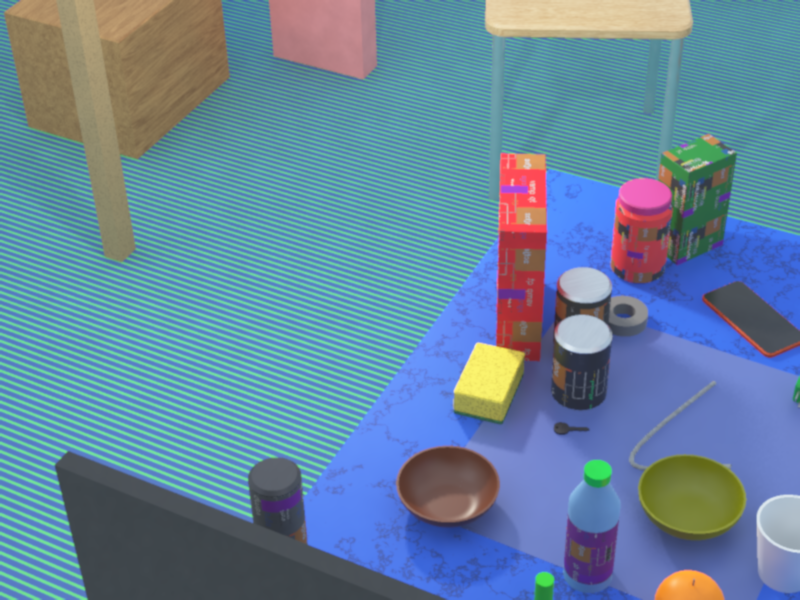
<question>Does the can @ x=581, y=362 lie beyond 1.4 m of the camera?
(A) Yes
(B) No</question>
<answer>(A)</answer>
<question>Does the surface at x=49, y=318 lie beyond 1.8 m of the camera?
(A) No
(B) Yes</question>
<answer>(B)</answer>
<question>Does the box @ x=697, y=195 lie beyond 4 m of the camera?
(A) No
(B) Yes</question>
<answer>(A)</answer>
<question>Does the surface at x=645, y=182 lie beyond 1 m of the camera?
(A) Yes
(B) No</question>
<answer>(A)</answer>
<question>Does the jar @ x=641, y=231 lie beyond 4 m of the camera?
(A) No
(B) Yes</question>
<answer>(A)</answer>
<question>Does the bowl @ x=691, y=496 lie beyond 0.75 m of the camera?
(A) No
(B) Yes</question>
<answer>(B)</answer>
